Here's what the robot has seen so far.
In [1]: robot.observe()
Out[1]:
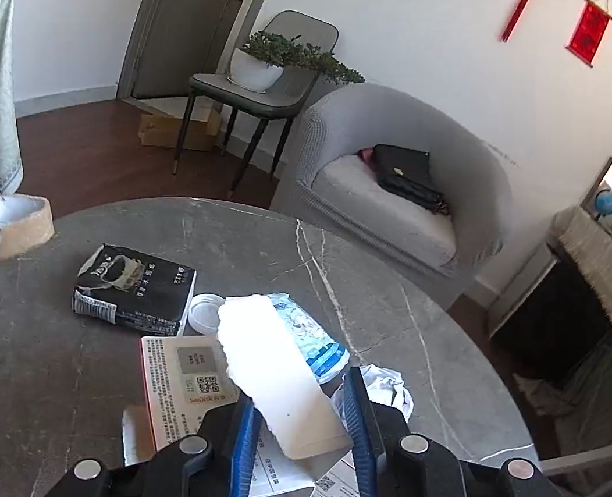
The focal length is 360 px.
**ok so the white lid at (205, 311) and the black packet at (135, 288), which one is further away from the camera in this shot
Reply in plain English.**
The white lid.

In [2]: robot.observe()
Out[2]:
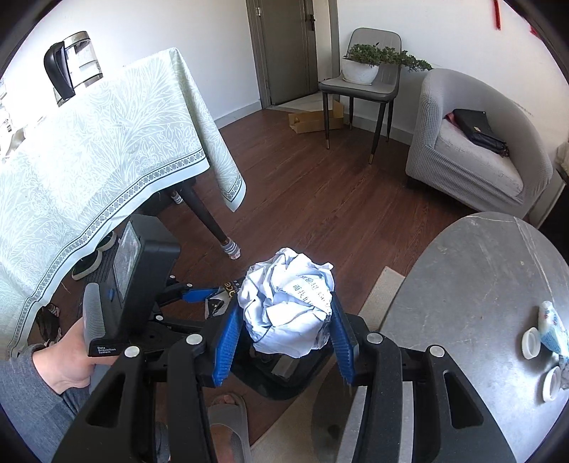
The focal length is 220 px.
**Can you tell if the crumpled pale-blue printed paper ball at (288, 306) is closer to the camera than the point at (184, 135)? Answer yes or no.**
yes

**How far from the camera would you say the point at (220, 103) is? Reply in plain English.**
162 cm, roughly.

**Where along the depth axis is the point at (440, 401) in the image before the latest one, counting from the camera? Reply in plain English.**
26 cm or so.

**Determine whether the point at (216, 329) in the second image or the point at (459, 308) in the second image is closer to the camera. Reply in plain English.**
The point at (216, 329) in the second image is closer.

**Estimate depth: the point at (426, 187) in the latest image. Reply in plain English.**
It's about 99 cm away.

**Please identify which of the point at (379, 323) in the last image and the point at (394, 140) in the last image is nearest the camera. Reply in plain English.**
The point at (379, 323) in the last image.

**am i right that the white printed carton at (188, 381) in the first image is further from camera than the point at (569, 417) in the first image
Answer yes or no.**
no

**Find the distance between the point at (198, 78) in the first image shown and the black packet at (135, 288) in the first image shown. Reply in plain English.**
Estimated: 132 cm.

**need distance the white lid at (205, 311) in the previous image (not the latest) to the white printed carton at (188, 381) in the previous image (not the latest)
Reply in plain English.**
Roughly 12 cm in a straight line.

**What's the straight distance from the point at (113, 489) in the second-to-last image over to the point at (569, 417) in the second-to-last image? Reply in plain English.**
About 166 cm, straight-line.

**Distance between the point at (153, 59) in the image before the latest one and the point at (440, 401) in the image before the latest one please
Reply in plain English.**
roughly 257 cm

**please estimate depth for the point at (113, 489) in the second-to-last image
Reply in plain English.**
The point at (113, 489) in the second-to-last image sits about 6 cm away.

